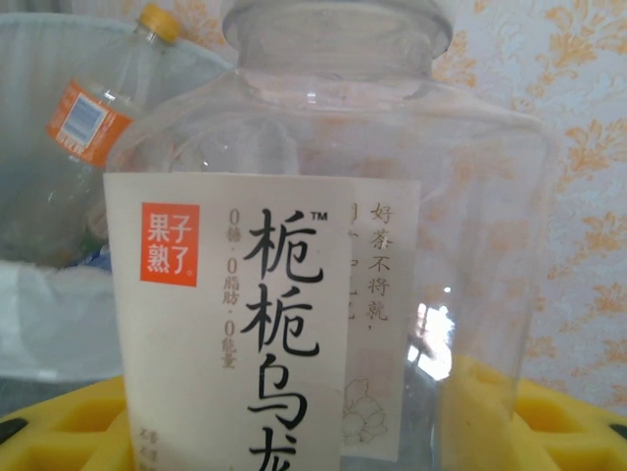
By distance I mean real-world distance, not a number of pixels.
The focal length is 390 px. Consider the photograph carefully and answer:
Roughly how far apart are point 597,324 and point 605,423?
0.468 meters

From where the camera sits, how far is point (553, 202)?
13.90 inches

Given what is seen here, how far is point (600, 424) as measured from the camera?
0.061 metres

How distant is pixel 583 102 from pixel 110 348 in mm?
366

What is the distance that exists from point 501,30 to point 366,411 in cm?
30.7

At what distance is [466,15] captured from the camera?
278 mm

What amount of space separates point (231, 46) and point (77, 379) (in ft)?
0.956

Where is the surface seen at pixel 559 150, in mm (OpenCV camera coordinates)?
(210, -72, 320)

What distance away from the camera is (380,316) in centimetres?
6.5

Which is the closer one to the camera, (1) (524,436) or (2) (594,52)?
(1) (524,436)

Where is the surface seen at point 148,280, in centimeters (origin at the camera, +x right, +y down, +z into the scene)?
(-2.3, 0.6, 5.5)

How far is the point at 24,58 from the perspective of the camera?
300mm

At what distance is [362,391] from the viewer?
65 mm

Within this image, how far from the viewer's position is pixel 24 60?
300 mm

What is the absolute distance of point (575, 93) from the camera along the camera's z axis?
0.948 feet

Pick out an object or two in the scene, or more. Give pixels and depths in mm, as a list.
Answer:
- white-labelled bottle [323, 294]: 54 mm

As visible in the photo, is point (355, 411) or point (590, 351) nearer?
point (355, 411)

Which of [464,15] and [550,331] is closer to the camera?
[464,15]
